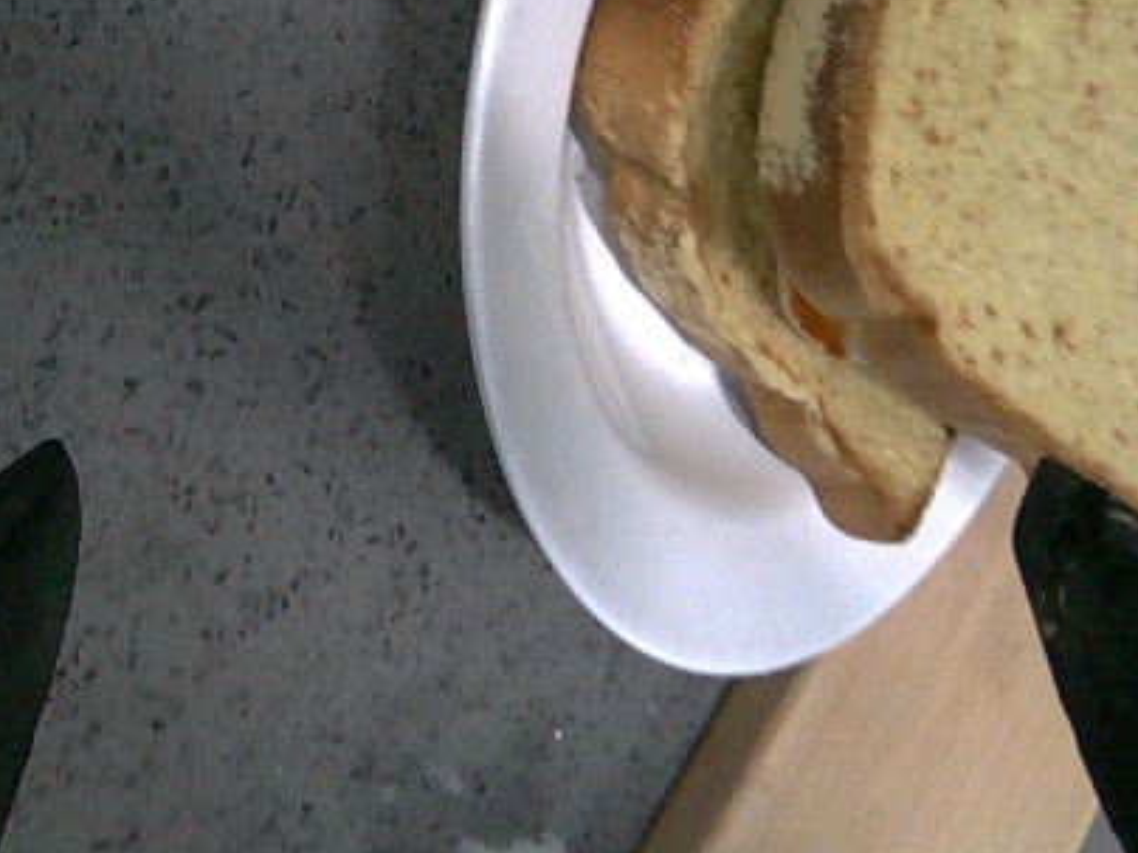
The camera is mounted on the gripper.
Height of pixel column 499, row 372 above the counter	3.3 centimetres
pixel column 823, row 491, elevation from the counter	2.2 centimetres
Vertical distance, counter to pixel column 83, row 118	0.0 centimetres
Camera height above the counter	14.1 centimetres
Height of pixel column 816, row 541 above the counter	2.2 centimetres
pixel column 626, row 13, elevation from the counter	2.4 centimetres
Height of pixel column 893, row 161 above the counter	6.0 centimetres
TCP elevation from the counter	7.3 centimetres
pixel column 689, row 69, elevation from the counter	3.2 centimetres
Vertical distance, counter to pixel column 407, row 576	0.0 centimetres
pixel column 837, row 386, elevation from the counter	2.9 centimetres
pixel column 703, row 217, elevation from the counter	2.7 centimetres
